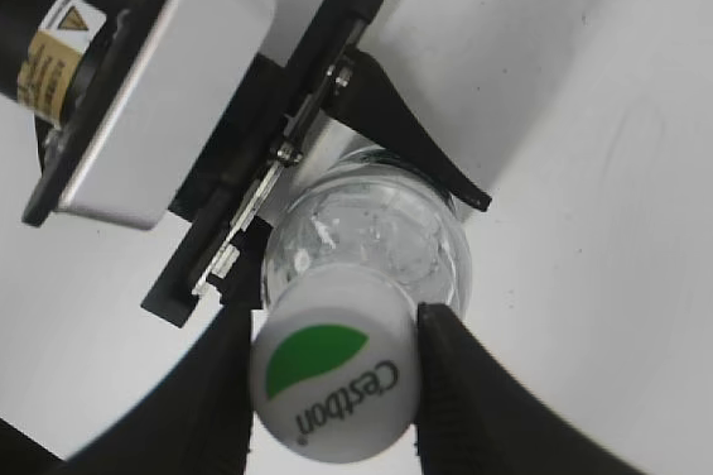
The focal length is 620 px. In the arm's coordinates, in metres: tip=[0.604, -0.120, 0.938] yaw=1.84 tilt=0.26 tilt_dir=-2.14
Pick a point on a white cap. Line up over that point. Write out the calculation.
White cap: pixel (333, 379)
Where the gripper would land: (336, 355)
Error right in the picture ≈ 0.002 m
Error up in the picture ≈ 0.003 m
Picture right, in the arm's axes = (cos(yaw), sin(yaw)) = (cos(1.84), sin(1.84)) = (-0.266, 0.964)
Picture up, in the arm's axes = (-sin(yaw), cos(yaw)) = (-0.964, -0.266)
Move = error right × picture right + error up × picture up = 0.002 × (-0.266, 0.964) + 0.003 × (-0.964, -0.266) = (-0.003, 0.001) m
Goal = tip + move = (0.604, -0.120) + (-0.003, 0.001) = (0.601, -0.119) m
Length of the move = √((-0.003)² + 0.001²) = 0.003 m
Lined up before the move (within 0.02 m)? 0.003 < 0.02, so yes
